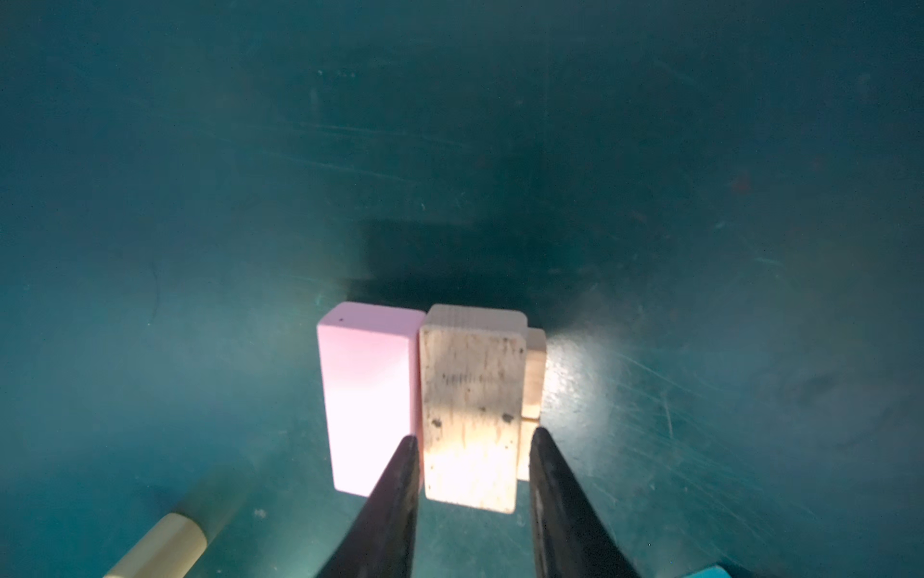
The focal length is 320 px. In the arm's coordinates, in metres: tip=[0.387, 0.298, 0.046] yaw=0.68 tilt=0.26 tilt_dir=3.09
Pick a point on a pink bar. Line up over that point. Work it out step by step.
Pink bar: pixel (365, 400)
Where the gripper would land: (461, 451)
Gap right in the picture ≈ -0.029 m
Gap up in the picture ≈ 0.014 m
Picture right, in the arm's axes = (cos(yaw), sin(yaw)) = (cos(0.68), sin(0.68)) = (0.778, 0.629)
Picture up, in the arm's axes = (-sin(yaw), cos(yaw)) = (-0.629, 0.778)
Move = gap right · picture right + gap up · picture up = -0.029 · (0.778, 0.629) + 0.014 · (-0.629, 0.778) = (-0.031, -0.007) m
Goal = tip + move = (0.387, 0.298) + (-0.031, -0.007) = (0.356, 0.291) m
Length of the move = √((-0.031)² + (-0.007)²) = 0.032 m
Lined up already (within 0.02 m)? 0.032 ≥ 0.02, so no
